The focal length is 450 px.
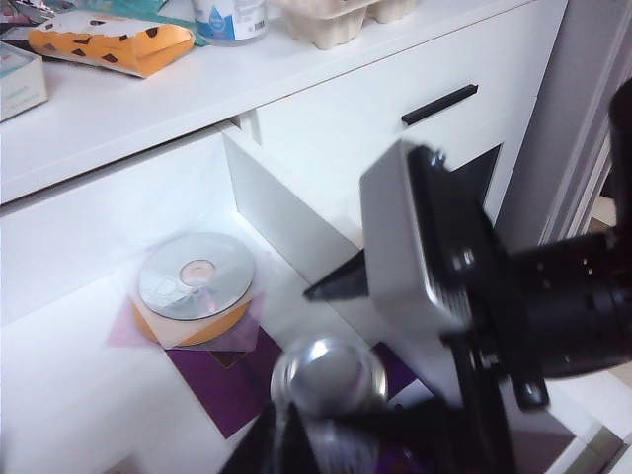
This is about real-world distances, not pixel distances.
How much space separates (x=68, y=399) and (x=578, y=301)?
39.7 centimetres

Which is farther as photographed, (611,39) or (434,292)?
(611,39)

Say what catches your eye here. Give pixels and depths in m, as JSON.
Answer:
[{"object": "purple sheet", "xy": [222, 379], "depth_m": 0.394}, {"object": "CD", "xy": [196, 276], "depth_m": 0.470}]

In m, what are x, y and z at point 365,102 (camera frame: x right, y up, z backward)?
(0.052, 0.170, -0.562)

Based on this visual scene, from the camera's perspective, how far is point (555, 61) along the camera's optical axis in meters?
0.799

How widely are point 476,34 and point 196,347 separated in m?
0.550

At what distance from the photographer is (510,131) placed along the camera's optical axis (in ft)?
2.846

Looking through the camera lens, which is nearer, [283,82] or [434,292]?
[434,292]

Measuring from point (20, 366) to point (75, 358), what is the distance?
4.9 cm

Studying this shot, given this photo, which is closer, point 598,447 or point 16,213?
point 598,447

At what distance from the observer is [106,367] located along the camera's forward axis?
15.99 inches

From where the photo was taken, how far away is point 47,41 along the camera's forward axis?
0.463 metres

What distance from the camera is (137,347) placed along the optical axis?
42.0cm

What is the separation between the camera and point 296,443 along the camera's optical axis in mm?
84

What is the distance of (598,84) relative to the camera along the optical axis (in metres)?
0.757

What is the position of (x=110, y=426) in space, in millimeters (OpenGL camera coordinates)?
(-175, -154, -369)

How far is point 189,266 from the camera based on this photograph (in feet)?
1.571

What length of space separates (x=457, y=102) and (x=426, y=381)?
0.483 m
